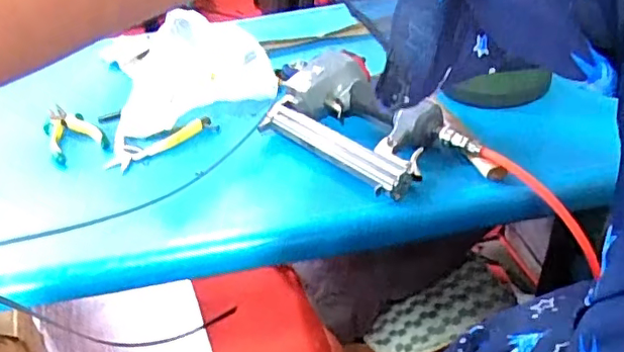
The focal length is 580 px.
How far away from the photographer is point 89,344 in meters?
1.077

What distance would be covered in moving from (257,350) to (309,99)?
22.64 inches

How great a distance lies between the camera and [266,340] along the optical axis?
1118 mm

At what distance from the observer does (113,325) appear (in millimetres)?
1128

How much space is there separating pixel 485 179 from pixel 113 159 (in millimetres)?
452

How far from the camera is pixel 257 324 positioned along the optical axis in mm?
1117

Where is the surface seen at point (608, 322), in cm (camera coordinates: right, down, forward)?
(11.0, 5.4, 21.6)

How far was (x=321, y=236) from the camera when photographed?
1.989 feet

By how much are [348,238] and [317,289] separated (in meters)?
0.456

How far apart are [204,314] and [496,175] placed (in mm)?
699

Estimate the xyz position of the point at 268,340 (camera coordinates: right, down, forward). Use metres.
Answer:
(-0.085, 0.316, 1.117)

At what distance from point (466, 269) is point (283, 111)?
0.450 meters

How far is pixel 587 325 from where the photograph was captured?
232 millimetres

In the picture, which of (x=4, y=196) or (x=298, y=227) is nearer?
(x=298, y=227)

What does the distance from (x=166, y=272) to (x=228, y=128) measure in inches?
9.78

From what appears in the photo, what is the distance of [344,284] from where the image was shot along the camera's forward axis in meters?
1.035

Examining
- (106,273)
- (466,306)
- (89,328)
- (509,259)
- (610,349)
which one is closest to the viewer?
(610,349)

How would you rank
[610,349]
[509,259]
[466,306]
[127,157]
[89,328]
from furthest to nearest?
[509,259] → [89,328] → [466,306] → [127,157] → [610,349]

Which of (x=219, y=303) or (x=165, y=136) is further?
(x=219, y=303)

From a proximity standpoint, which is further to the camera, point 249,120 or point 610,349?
point 249,120

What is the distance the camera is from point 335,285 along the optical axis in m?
1.036

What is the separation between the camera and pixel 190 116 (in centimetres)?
76.9

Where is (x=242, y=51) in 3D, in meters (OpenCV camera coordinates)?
(-0.099, -0.179, 0.833)
